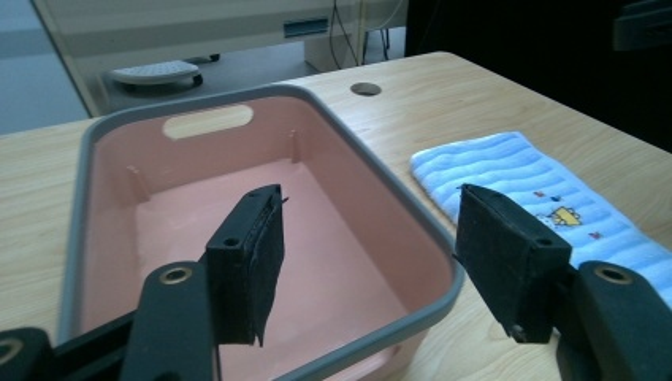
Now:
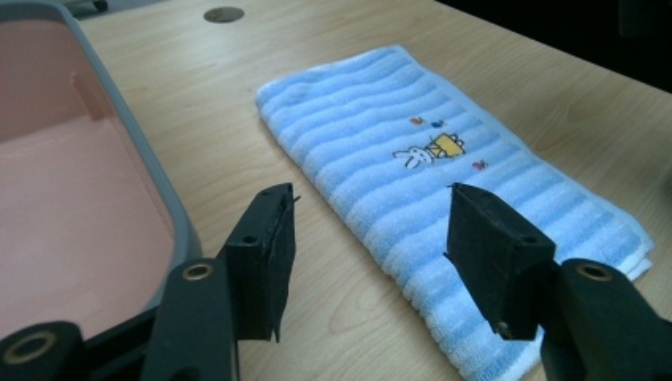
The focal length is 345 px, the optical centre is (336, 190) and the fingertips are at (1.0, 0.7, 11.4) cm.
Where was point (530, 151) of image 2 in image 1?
[637, 230]
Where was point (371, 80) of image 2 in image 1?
[497, 157]
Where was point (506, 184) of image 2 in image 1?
[620, 253]
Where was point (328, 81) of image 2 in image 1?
[465, 155]
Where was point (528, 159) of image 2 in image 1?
[638, 236]
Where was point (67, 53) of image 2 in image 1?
[296, 117]
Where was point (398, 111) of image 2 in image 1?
[523, 185]
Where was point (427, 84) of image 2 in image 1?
[544, 166]
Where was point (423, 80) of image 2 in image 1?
[541, 162]
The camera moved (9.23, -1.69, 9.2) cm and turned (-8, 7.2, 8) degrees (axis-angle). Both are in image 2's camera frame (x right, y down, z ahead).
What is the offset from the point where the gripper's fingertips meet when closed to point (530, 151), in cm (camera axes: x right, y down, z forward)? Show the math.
Match in image 1: (637, 230)
Lens distortion: small, but the parallax is too slight for a reliable depth
Depth ≈ 25.2 cm
Right of the camera = (x − centre x) × depth ÷ focal length = (530 − 336) × 25.2 ÷ 345 = 14.2 cm
Down from the camera = (y − centre y) × depth ÷ focal length = (151 − 190) × 25.2 ÷ 345 = -2.8 cm
Offset = (right, down, depth) − fingertips = (14.2, -2.8, 25.2) − (1.0, 0.7, 11.4) = (13.2, -3.5, 13.8) cm
Between the fingers? no
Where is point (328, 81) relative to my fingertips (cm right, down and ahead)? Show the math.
Match in image 1: (465, 155)
Lens distortion: small
With the camera's turn undone = (465, 155) rotated by (8, -7.2, -8) degrees = (411, 93)
Shift in x = 411 − 328 = 83 px
Pixels from centre = 411 − 336 = 75 px
Depth = (focal length × move right − pixels from centre × move ahead) ÷ shift = (345 × 9.23 − 75 × 9.2) ÷ 83 = (3184.35 − 690) ÷ 83 = 2494.35 ÷ 83 = 30.1 cm
Right of the camera = (x − centre x) × depth ÷ focal length = (328 − 336) × 30.1 ÷ 345 = -0.7 cm
Down from the camera = (y − centre y) × depth ÷ focal length = (81 − 190) × 30.1 ÷ 345 = -9.5 cm
Offset = (right, down, depth) − fingertips = (-0.7, -9.5, 30.1) − (1.0, 0.7, 11.4) = (-1.7, -10.2, 18.7) cm
Between the fingers? no
